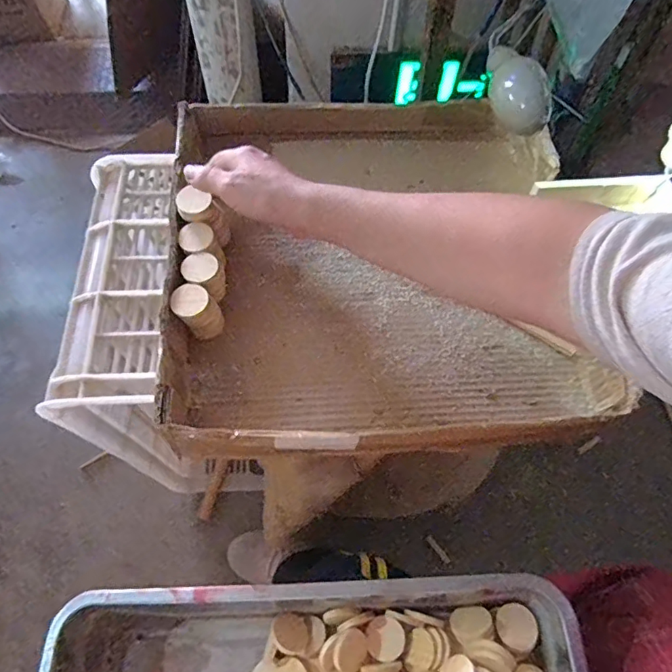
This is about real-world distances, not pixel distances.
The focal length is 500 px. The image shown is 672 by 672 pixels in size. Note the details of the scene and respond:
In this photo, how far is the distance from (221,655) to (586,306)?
1.464 feet

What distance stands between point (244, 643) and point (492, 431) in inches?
12.06

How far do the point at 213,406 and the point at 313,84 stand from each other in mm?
678

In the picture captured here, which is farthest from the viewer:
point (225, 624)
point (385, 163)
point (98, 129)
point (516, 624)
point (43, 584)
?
point (98, 129)

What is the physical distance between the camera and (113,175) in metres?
0.619

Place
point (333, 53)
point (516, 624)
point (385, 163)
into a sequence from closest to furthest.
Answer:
point (516, 624)
point (385, 163)
point (333, 53)

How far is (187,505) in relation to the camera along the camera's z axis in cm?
99.1

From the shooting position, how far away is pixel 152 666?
1.562 feet

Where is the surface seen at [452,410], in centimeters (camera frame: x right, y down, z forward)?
(11.1, 7.1, 48.0)

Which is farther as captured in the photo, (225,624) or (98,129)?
(98,129)

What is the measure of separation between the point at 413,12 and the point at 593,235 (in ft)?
2.194

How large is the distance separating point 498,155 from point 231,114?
1.075 feet

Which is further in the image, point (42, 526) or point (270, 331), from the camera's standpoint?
point (42, 526)

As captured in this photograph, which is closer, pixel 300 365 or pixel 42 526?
pixel 300 365

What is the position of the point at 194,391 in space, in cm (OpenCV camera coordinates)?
(-13.4, 5.3, 47.6)

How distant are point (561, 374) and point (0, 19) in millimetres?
1749

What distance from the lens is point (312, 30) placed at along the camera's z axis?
82.9 centimetres

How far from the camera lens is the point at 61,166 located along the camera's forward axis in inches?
54.32

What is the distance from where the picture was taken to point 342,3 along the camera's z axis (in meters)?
0.789

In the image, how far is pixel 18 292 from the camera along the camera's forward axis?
122.8 cm

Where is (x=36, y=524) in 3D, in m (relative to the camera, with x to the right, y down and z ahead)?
(-0.599, 0.377, 1.007)

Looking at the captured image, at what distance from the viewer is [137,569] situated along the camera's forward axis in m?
0.968

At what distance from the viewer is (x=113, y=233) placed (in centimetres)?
57.8
